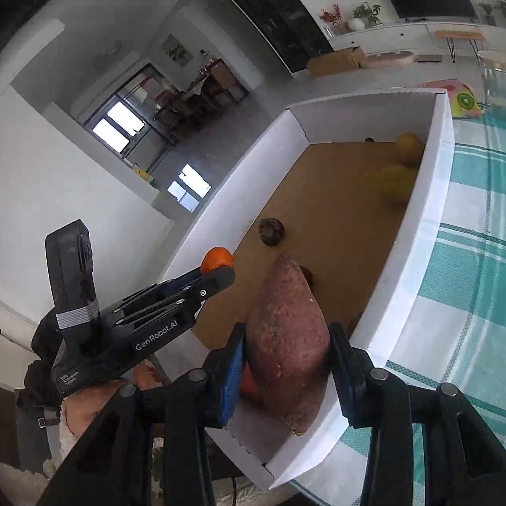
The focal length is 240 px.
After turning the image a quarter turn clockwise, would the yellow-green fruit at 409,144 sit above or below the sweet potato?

Below

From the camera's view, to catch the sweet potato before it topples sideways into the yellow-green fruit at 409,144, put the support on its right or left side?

Right

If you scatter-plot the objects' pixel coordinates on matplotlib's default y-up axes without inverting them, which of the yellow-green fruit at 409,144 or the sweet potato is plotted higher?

The sweet potato

